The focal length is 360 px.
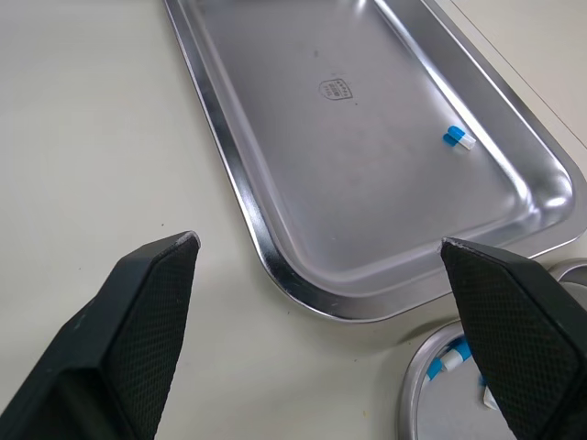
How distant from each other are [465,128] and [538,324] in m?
0.23

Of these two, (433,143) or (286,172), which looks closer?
(286,172)

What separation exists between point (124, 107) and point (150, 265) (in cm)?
18.0

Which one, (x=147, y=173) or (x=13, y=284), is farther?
(x=147, y=173)

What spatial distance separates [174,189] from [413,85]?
0.636ft

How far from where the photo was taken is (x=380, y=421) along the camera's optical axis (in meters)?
0.16

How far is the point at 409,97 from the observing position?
0.864 ft

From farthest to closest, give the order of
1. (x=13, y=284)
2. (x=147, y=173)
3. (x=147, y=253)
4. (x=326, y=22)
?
(x=326, y=22), (x=147, y=173), (x=13, y=284), (x=147, y=253)

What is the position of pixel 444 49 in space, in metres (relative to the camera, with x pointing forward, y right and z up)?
(0.273, 0.117, 0.135)

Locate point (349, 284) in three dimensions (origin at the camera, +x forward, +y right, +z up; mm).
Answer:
(184, 29, -32)

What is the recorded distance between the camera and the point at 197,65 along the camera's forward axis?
0.21m

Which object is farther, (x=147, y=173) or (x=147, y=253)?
(x=147, y=173)

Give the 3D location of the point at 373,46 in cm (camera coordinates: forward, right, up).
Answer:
(28.5, 6.5, 14.2)

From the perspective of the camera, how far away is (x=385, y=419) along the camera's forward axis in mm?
157

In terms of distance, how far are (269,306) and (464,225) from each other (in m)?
0.13

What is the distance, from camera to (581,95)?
0.988 feet

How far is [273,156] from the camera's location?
0.22 metres

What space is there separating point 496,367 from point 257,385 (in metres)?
0.11

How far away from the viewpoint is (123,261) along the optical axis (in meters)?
0.07

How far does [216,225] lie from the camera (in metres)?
0.19

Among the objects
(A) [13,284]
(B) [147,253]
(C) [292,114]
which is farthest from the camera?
(C) [292,114]

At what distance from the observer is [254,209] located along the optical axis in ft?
0.56

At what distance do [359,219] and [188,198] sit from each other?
96 mm
